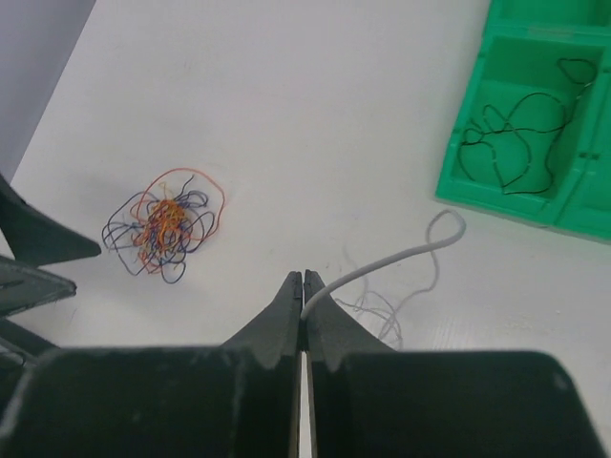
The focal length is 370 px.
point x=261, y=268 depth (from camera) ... 48.2 cm
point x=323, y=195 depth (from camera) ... 48.2 cm
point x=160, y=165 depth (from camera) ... 56.6 cm
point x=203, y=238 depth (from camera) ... 51.3 cm
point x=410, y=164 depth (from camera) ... 45.9 cm
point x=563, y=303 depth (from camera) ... 38.0 cm
